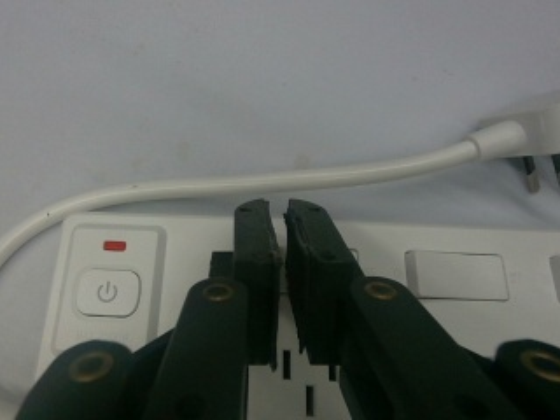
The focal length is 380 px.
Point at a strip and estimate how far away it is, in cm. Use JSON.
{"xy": [454, 270], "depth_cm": 11.3}
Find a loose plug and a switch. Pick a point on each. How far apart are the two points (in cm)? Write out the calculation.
Loose plug: at (550, 142), depth ~ 12.3 cm
Switch: at (107, 291), depth ~ 11.0 cm
Gap in the image plane ~ 14.7 cm
Depth gap = 12.3 - 11.0 = 1.3 cm
Straight-line distance = sqrt(gap in the image plane**2 + depth gap**2) = sqrt(14.7**2 + 1.3**2) = 14.8 cm
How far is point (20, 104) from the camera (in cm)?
16.0
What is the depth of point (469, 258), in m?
0.11
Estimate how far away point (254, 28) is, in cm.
17.3
